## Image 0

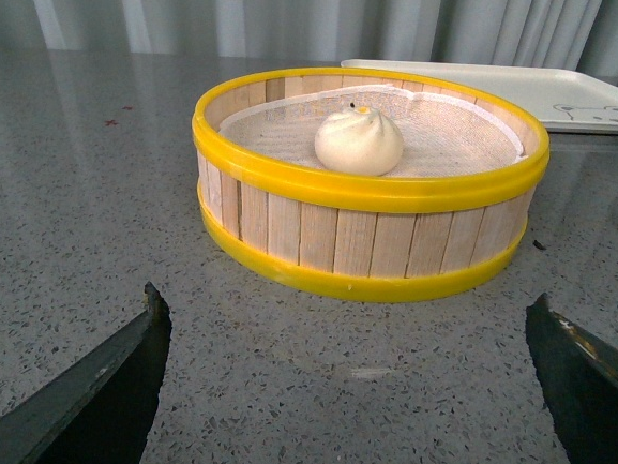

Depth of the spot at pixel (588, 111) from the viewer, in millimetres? ~542 mm
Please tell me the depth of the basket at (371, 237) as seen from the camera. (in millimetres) ~197 mm
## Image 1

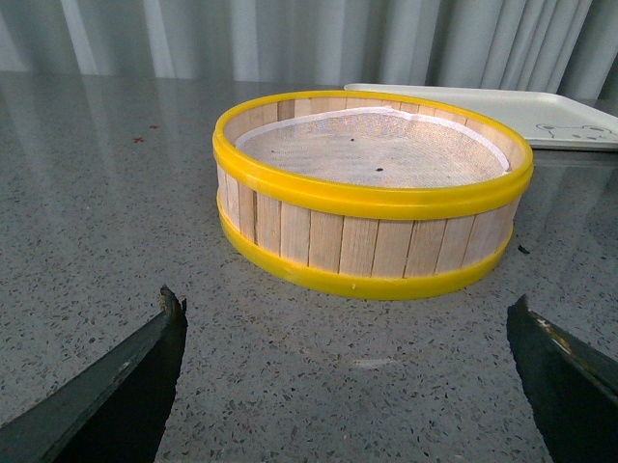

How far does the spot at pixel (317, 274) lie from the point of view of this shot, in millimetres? ~215 mm
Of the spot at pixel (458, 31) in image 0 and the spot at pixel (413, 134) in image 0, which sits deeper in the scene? the spot at pixel (458, 31) in image 0
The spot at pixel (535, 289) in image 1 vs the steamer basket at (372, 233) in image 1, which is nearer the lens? the steamer basket at (372, 233) in image 1
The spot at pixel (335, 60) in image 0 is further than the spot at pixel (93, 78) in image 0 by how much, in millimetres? ~157 mm
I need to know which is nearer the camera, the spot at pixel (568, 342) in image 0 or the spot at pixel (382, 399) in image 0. the spot at pixel (568, 342) in image 0
